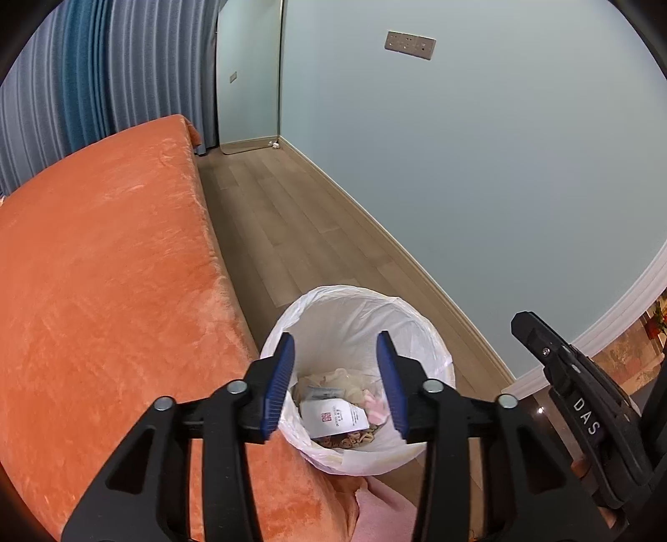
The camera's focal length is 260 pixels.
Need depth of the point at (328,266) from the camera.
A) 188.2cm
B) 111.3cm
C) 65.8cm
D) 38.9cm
B
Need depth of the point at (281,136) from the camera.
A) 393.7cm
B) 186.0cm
B
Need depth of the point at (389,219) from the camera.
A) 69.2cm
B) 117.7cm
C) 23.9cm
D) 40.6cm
B
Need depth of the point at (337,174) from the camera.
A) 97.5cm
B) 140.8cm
B
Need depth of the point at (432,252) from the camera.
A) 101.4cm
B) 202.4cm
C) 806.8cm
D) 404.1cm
A
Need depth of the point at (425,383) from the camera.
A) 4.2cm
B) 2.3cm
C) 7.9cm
C
